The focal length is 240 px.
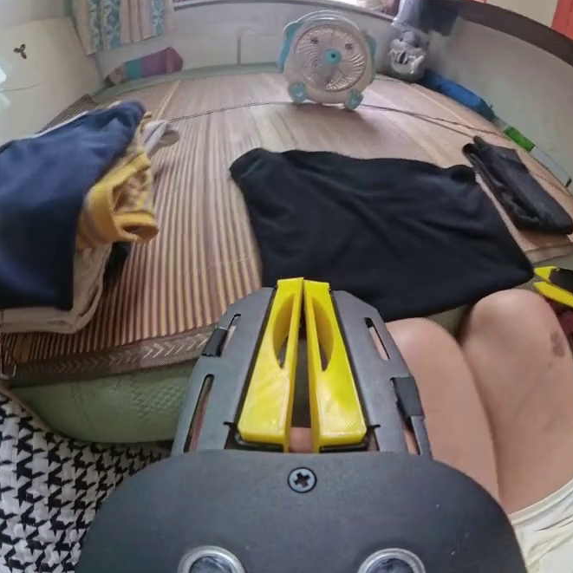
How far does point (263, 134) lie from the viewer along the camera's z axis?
54.8 cm

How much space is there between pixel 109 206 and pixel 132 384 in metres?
0.211

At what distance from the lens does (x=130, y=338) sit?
27.9 centimetres

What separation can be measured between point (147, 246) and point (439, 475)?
0.420 metres

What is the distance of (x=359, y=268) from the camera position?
1.120ft

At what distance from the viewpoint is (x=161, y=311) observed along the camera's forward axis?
301 mm

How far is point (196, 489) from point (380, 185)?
53.1cm

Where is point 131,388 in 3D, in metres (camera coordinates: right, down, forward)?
(-0.199, 0.126, 0.258)

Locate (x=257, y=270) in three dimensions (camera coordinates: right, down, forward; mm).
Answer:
(-39, -22, 333)

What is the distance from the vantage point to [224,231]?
0.367m

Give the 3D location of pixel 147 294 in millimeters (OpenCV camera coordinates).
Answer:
(-194, 9, 311)

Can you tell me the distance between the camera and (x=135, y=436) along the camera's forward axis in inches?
10.51

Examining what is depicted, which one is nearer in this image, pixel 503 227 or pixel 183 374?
pixel 183 374

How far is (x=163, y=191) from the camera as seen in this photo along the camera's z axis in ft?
1.403

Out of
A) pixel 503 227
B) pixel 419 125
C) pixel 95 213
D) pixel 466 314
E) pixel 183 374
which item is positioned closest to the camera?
pixel 95 213

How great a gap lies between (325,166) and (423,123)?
645mm

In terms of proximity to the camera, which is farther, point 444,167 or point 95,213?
point 444,167

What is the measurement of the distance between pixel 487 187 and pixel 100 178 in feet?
2.846

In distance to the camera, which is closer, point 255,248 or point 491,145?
point 255,248

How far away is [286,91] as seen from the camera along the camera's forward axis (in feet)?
2.659

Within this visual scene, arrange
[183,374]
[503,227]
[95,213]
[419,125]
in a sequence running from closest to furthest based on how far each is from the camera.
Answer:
[95,213] < [183,374] < [503,227] < [419,125]

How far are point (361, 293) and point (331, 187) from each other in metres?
0.225

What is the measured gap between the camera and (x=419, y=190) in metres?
0.458
